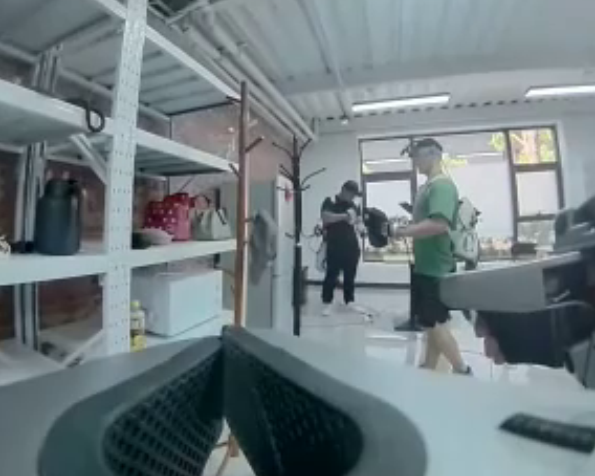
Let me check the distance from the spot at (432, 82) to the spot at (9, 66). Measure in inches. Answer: Estimated: 188.1 inches.
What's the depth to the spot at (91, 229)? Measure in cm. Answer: 144.5 centimeters, roughly.
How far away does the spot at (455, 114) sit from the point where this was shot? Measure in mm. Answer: Roughly 5281 millimeters.
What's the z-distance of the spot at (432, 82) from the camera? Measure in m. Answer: The camera is 4.126 meters from the spot at (432, 82).
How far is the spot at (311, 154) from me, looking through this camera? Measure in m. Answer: That's 5.632 meters.
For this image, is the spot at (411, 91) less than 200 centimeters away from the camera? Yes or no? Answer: No.
